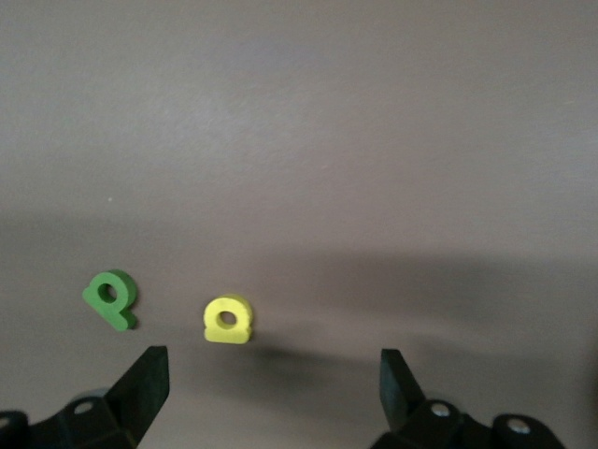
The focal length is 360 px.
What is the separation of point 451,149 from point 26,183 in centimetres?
23.7

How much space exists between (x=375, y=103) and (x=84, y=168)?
164 millimetres

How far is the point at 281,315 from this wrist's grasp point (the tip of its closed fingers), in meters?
0.04

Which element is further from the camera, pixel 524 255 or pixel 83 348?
pixel 83 348

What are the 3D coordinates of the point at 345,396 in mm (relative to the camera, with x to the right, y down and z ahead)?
(24, 94, 199)

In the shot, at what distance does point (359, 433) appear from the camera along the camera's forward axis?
20.0cm

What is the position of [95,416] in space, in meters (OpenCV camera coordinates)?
(-0.059, 0.055, 0.103)

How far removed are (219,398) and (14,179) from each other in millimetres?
173

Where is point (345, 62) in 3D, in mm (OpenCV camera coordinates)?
(23, -84, 185)

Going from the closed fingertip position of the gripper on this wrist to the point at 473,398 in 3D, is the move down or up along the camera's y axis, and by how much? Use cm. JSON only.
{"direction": "down", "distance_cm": 3.3}

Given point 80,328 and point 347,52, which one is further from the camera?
point 80,328

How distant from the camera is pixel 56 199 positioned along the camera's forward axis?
205mm

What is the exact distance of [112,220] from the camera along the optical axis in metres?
0.20

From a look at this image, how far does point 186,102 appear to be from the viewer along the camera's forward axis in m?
0.19

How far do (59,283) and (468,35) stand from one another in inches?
10.28

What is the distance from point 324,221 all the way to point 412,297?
6.2 centimetres

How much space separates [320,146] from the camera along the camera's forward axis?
0.621ft

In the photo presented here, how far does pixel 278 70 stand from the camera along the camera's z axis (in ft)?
0.62

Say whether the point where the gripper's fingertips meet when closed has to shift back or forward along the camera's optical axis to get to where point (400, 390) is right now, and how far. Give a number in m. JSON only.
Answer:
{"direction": "back", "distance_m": 0.046}

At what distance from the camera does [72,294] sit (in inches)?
8.24

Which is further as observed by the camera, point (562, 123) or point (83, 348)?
point (83, 348)

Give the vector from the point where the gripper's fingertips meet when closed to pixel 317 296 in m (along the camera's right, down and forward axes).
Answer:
(0.019, -0.021, 0.032)

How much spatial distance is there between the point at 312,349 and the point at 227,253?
0.07 meters

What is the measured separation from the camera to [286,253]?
0.641 feet

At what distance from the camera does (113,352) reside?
21.0 centimetres
